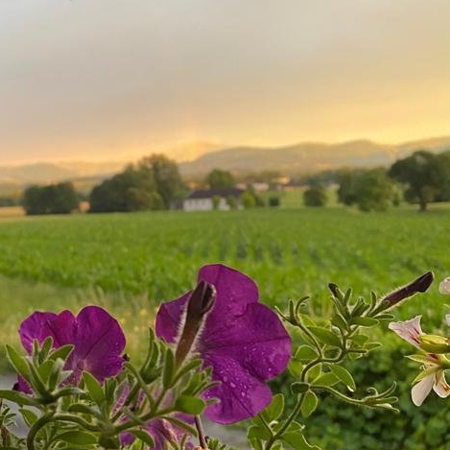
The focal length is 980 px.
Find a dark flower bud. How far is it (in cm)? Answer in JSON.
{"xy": [195, 318], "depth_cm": 39.1}
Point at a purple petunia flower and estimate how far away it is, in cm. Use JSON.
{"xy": [233, 343], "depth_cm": 42.9}
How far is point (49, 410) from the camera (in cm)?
39.0
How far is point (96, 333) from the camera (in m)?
0.44
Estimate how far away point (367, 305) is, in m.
0.44
